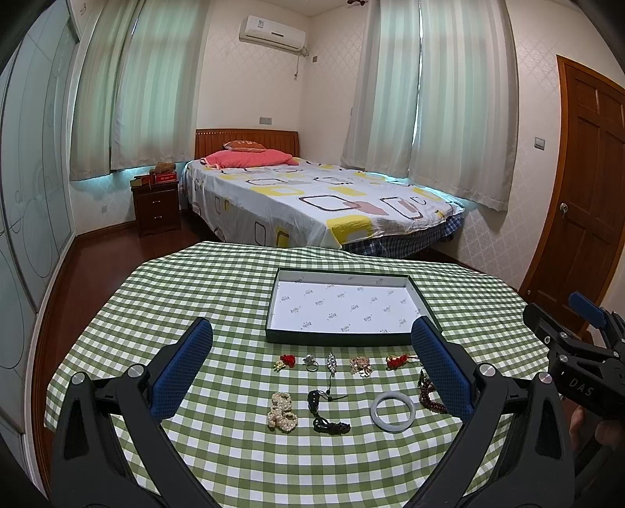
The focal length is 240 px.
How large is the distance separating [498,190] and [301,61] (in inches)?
111.41

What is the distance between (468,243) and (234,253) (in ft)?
5.919

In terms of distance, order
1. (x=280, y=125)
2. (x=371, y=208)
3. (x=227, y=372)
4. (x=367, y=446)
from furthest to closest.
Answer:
(x=280, y=125) → (x=371, y=208) → (x=227, y=372) → (x=367, y=446)

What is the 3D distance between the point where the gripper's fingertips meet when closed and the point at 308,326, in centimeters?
33.2

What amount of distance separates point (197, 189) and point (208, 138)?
803 millimetres

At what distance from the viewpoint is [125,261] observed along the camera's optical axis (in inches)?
56.79

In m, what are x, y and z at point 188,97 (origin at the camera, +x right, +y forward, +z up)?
(-1.223, 1.786, 1.522)

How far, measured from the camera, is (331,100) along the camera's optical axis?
2.423m

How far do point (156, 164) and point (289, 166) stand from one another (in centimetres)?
137.5

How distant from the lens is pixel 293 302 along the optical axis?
50.5 centimetres

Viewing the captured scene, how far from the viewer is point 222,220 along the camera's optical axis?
1.436 meters

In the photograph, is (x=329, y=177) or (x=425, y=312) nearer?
(x=425, y=312)

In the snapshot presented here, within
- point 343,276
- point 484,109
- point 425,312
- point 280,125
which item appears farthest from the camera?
point 280,125

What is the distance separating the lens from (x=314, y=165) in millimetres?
2569

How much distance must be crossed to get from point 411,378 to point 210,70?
2.961 meters

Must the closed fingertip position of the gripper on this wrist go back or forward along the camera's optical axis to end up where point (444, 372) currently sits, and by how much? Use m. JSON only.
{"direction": "back", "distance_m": 0.054}

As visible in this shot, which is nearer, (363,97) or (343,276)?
(343,276)

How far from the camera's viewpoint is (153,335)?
1.178 feet

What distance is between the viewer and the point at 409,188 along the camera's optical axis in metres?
1.759

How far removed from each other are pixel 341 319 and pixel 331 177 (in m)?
1.506

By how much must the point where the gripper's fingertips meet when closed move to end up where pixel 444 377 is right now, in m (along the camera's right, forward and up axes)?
(0.052, -0.055, -0.015)

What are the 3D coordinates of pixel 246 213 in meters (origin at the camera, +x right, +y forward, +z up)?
(-0.330, 1.160, 0.192)

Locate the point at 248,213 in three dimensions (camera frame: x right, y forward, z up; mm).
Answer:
(-316, 1145, 189)

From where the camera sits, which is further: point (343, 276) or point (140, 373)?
point (343, 276)

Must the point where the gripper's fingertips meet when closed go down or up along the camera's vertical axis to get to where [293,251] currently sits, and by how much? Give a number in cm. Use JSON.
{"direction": "up", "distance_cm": 3.7}

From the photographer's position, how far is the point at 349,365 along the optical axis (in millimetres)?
366

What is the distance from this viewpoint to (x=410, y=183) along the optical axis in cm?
194.3
